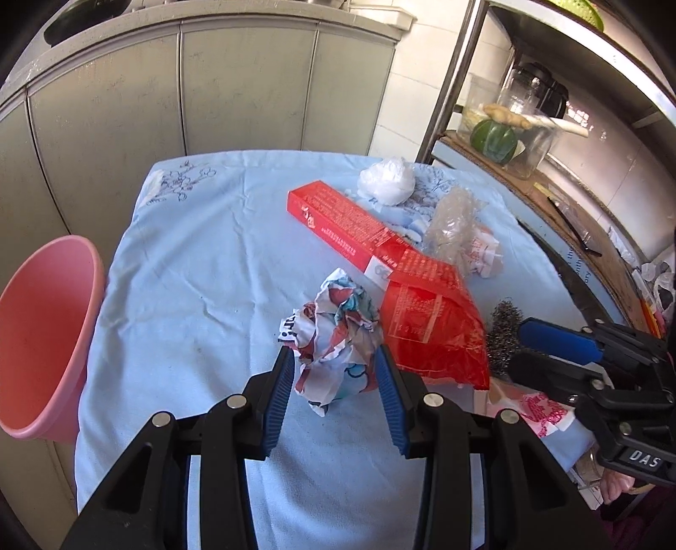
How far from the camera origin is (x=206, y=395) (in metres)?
0.136

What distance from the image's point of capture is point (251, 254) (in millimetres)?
213

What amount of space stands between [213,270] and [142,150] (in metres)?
0.566

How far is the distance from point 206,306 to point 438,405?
165 mm

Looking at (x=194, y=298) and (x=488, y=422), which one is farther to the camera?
(x=194, y=298)

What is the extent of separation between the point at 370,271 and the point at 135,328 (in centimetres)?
19.2

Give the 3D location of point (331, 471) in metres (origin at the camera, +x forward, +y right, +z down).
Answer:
(0.123, -0.003, 0.106)

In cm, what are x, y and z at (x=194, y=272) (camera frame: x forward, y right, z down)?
(19.0, -11.5, -1.2)

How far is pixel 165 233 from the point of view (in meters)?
0.205

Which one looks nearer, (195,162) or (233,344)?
(233,344)

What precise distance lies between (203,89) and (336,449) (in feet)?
2.445

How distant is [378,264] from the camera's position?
0.204 meters

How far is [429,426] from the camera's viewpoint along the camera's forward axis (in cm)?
7.1

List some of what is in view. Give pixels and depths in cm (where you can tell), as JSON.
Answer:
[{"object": "blue tablecloth", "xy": [203, 270], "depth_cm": 19.4}, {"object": "crumpled printed paper ball", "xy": [336, 333], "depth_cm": 12.5}, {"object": "pink bucket", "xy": [40, 333]}, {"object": "green squash", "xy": [494, 138], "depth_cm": 36.5}, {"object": "red box", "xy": [339, 220], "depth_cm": 22.1}]

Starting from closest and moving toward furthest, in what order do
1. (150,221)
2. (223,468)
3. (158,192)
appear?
(223,468), (150,221), (158,192)

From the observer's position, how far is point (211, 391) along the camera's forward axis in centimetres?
13.9

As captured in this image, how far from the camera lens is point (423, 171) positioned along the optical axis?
0.352 meters

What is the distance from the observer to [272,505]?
10.4 centimetres
